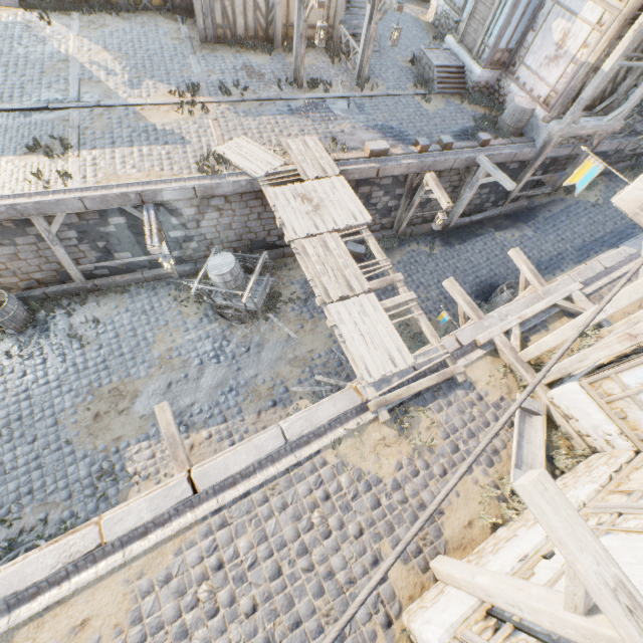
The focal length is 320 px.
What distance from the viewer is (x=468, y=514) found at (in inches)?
236

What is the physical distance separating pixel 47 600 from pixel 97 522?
3.39 feet

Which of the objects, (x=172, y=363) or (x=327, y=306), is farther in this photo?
(x=172, y=363)

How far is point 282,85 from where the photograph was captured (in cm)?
1262

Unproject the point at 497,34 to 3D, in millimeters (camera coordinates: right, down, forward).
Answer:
(6898, -11222, 12578)

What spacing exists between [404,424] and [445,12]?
70.9 ft

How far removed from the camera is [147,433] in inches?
352

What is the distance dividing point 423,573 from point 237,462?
3.70 metres

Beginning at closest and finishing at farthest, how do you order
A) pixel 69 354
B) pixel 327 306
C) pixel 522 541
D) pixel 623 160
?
pixel 522 541
pixel 327 306
pixel 69 354
pixel 623 160

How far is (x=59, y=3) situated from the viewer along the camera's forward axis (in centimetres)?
1309

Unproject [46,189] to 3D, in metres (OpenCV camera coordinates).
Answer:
(-7.24, -3.48, 8.47)

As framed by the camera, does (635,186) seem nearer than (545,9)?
Yes

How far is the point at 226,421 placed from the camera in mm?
9359

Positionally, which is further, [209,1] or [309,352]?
[209,1]

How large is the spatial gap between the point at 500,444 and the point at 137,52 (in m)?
17.8

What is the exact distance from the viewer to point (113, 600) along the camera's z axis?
479 cm

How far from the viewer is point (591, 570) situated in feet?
8.23

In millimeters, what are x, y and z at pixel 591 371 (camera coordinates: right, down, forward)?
(5526, 1019, 6586)

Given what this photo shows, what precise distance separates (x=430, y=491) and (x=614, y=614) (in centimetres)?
380

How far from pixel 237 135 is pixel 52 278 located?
7.49 metres

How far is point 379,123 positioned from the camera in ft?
40.1

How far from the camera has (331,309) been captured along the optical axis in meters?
7.51

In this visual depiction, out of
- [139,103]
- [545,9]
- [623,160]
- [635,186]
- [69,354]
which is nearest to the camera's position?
[635,186]
